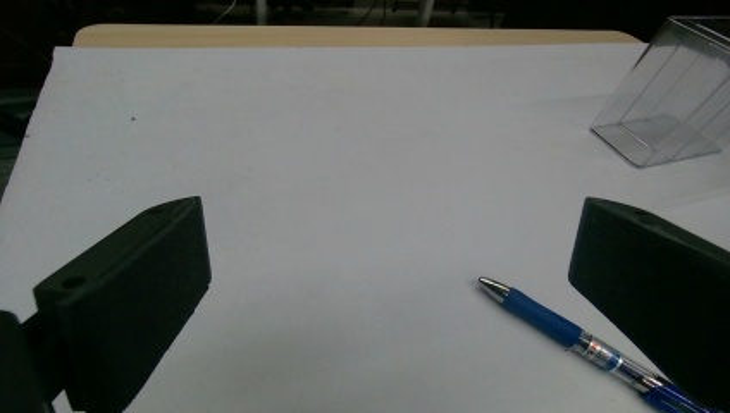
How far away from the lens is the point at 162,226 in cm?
7.3

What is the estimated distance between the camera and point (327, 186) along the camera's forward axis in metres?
0.245

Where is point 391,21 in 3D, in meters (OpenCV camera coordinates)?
(0.143, -0.997, 2.002)

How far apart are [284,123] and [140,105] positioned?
104 millimetres

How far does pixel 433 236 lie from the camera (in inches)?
9.07

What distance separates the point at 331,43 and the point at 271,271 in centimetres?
31.9

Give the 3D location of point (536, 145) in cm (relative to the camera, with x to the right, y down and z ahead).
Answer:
(14.7, -5.3, 31.9)

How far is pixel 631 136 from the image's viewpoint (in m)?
0.332

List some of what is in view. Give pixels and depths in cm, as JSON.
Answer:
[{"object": "box", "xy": [672, 95], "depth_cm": 29.3}, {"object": "pen", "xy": [569, 331], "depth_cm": 18.9}]

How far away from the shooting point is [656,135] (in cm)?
31.1

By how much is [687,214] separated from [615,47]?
34.4cm

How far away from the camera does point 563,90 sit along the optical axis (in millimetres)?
400

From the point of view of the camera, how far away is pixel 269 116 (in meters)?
0.287

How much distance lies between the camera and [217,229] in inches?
8.19

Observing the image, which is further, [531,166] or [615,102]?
[615,102]

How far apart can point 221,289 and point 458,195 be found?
16.3 cm

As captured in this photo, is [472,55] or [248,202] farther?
[472,55]

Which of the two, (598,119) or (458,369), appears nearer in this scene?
(458,369)
